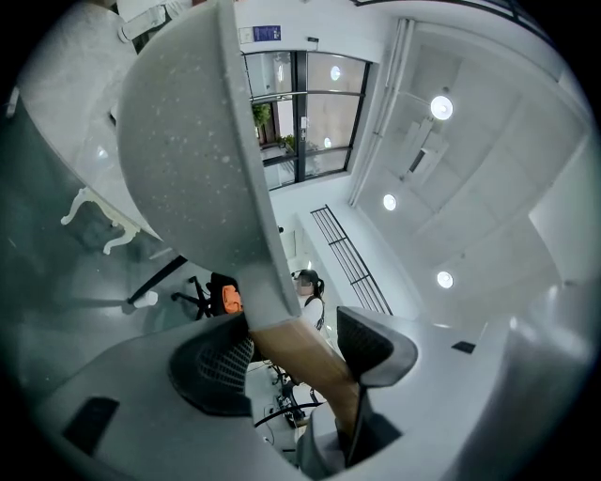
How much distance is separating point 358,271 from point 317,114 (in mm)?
4377

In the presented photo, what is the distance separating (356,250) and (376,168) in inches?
111.39

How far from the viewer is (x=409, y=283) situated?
12.913 ft

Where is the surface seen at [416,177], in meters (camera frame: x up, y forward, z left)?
(1.702, 2.980, -3.203)

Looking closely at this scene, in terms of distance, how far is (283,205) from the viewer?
14.580 ft

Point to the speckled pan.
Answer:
(183, 141)

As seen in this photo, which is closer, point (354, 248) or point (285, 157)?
point (285, 157)

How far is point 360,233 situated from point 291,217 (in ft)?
8.285

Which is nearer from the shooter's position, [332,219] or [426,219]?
[426,219]

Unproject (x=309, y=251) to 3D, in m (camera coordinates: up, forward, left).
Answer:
(-0.421, 5.267, -0.439)

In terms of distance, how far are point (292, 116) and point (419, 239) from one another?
4.793 m

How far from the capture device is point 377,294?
382.4cm

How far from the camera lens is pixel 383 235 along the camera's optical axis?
15.609 ft

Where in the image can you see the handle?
(295, 348)

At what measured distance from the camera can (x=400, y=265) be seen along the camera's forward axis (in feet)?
13.925

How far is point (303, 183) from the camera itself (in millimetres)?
4127

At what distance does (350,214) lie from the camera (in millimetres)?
5118

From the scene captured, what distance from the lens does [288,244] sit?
6.753 m
